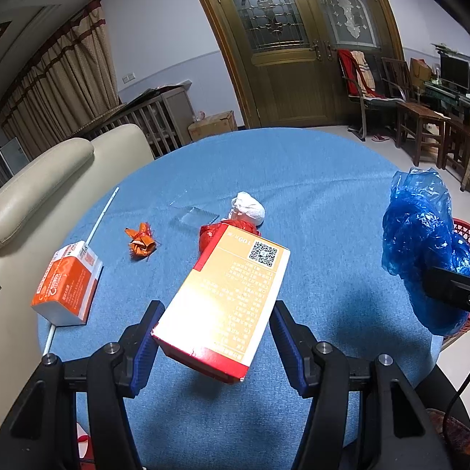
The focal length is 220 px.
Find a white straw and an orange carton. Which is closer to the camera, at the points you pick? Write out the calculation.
White straw: at (51, 332), depth ≈ 30.3 cm
Orange carton: at (212, 327), depth ≈ 8.0 cm
Compare the depths: 8.0 < 30.3
Closer to the camera: orange carton
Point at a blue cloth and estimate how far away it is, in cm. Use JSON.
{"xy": [323, 188], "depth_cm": 35.3}
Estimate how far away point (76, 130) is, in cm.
250.2
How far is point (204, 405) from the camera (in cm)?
17.8
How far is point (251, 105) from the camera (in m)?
2.17
